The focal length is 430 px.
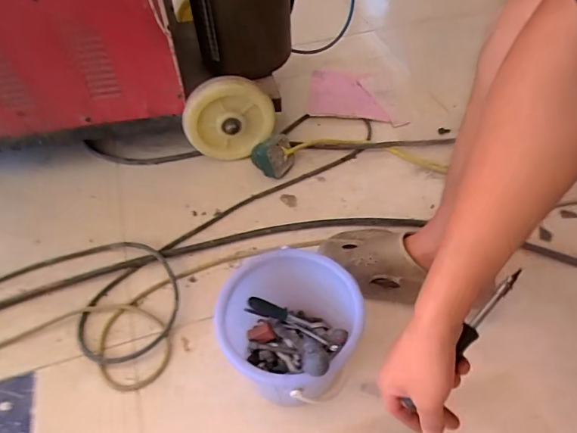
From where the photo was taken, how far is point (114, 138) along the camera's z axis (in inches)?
38.28

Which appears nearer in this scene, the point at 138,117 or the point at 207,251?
the point at 207,251

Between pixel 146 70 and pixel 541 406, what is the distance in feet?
2.862

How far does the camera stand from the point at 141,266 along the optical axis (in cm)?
79.7

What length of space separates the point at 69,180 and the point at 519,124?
877 mm

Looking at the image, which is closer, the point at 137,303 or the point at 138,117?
the point at 137,303

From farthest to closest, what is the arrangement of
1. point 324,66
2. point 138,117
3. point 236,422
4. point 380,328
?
point 324,66 > point 138,117 > point 380,328 > point 236,422

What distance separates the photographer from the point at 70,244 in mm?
851

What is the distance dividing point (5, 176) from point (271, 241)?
580 mm

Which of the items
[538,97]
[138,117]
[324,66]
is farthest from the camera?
[324,66]

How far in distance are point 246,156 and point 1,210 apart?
510mm

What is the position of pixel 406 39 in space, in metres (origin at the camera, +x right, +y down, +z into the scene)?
(0.367, -0.548, 1.350)

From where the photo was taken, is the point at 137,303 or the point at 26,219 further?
the point at 26,219

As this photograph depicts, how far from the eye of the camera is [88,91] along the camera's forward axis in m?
0.834

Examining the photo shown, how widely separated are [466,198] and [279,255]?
1.112 ft

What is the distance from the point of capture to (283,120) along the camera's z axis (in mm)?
1036

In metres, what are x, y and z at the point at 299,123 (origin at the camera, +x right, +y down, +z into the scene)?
(0.028, -0.224, 1.051)

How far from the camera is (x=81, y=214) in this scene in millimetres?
875

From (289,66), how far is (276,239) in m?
0.582

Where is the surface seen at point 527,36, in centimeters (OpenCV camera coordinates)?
(14.7, -11.1, 26.8)

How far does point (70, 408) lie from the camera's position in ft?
2.143

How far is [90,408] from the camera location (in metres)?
0.651

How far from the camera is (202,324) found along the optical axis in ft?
2.407
